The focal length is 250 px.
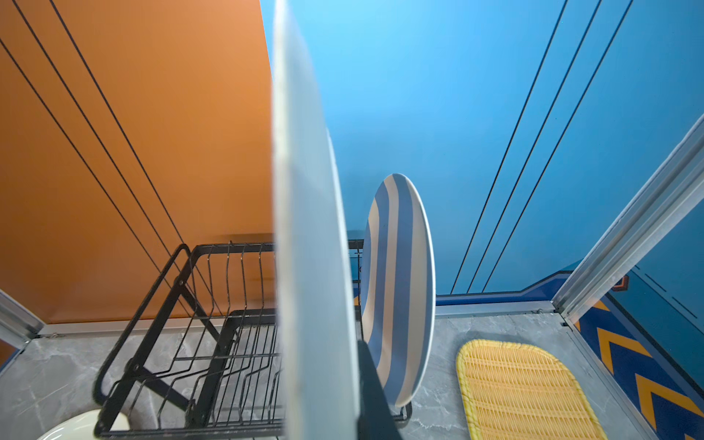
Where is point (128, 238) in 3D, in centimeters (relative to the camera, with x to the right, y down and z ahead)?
(-37.2, 3.7, 42.5)

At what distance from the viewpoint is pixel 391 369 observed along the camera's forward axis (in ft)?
0.745

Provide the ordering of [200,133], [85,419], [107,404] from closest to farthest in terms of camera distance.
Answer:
[107,404], [200,133], [85,419]

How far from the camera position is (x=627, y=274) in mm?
465

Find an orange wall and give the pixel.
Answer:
[133, 152]

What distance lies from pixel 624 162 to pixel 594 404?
0.378 meters

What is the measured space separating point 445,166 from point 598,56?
7.93 inches

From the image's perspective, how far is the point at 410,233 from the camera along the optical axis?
0.201 meters

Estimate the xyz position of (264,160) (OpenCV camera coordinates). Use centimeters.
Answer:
(-11.3, -7.2, 35.2)

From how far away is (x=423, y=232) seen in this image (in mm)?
179

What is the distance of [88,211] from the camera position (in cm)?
38.9

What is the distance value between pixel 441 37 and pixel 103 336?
0.782 metres

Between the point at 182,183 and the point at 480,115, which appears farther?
the point at 182,183

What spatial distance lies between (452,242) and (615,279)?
332mm

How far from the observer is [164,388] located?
28.5 cm

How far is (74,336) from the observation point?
517 millimetres

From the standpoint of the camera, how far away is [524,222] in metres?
0.446

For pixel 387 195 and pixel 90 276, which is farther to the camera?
pixel 90 276
